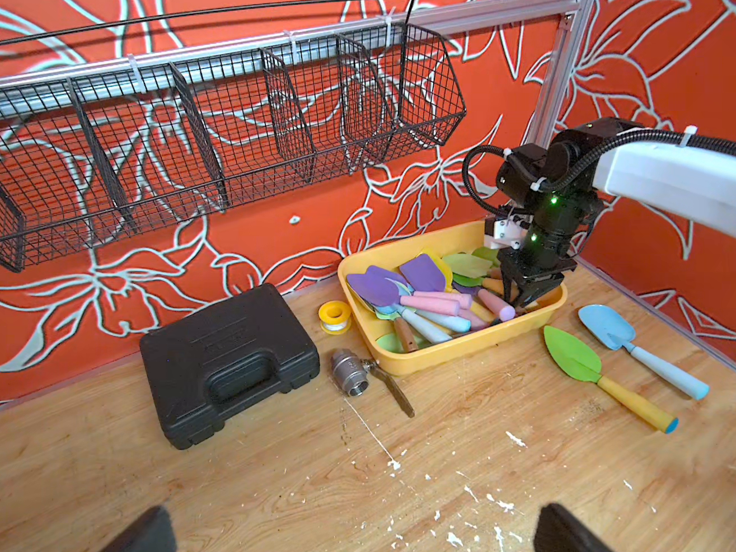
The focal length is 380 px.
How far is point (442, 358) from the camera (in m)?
0.595
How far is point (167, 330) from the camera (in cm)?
60.7
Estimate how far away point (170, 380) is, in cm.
54.0
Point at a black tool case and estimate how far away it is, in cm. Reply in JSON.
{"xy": [235, 352], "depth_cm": 57.0}
